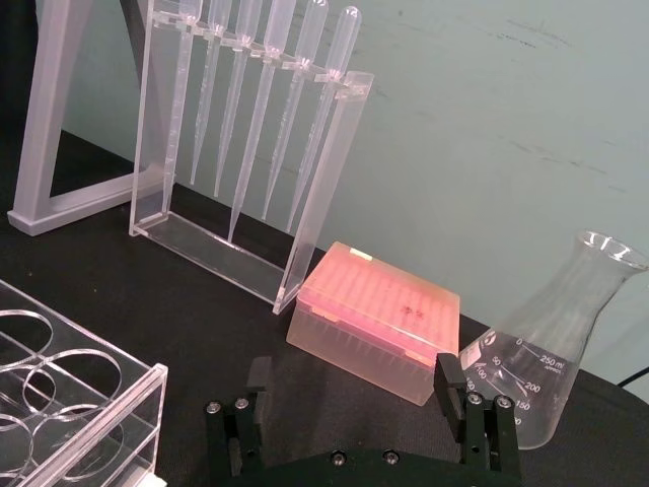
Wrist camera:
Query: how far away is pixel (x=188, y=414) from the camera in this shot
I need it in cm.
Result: Around 23.1 cm
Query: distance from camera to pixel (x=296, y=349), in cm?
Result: Around 29.7 cm
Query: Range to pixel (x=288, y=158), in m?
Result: Around 0.727 m
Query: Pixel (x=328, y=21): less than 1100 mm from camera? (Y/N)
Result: Y
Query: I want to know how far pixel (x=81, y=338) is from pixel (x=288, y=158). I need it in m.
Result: Around 0.601 m
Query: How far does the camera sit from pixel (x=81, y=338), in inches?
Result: Around 6.3 in
